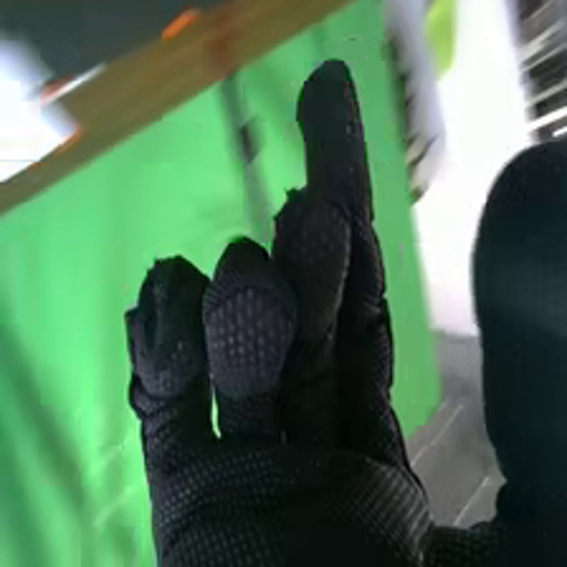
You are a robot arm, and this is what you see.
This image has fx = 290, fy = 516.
Operator: closer to camera: the point at x=87, y=110 or the point at x=122, y=461?
Robot: point at x=87, y=110
Operator: Find the depth of the point at x=24, y=330. Use mm. A rough figure will do. Just the number.
Robot: 1023
Operator: How far away from the viewer does the point at x=46, y=353 sit? Use mm. A rough figure will do. Just the number.
Robot: 1046
Operator: Estimate the distance between the camera and the point at x=102, y=188. Use mm. A rough figure will do. Just the number.
Robot: 1069
Operator: What is the depth value of the point at x=31, y=489? Use mm. A rough figure will do. Just the number.
Robot: 1060
Operator: How far does the point at x=87, y=110 sit from the point at x=31, y=489? Use mm. A rough figure will do. Just the number.
Robot: 1210
Operator: Estimate how far from the lens the point at x=110, y=504 is. Use mm. A rough figure will do. Just the number.
Robot: 1143
